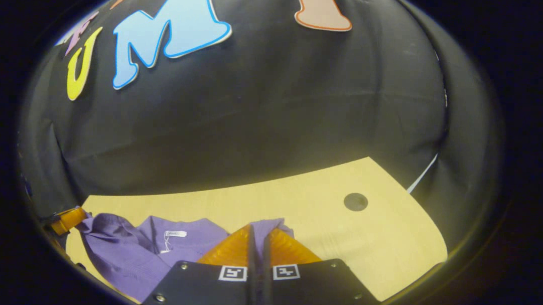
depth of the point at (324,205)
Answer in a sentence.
The distance from the camera to the point at (324,205) is 28.8 centimeters.

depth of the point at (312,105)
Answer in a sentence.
The distance from the camera to the point at (312,105) is 32.1 centimeters.

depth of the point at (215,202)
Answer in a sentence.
The distance from the camera to the point at (215,202) is 33.0 centimeters.

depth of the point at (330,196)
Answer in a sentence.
The distance from the camera to the point at (330,196) is 30.9 centimeters.

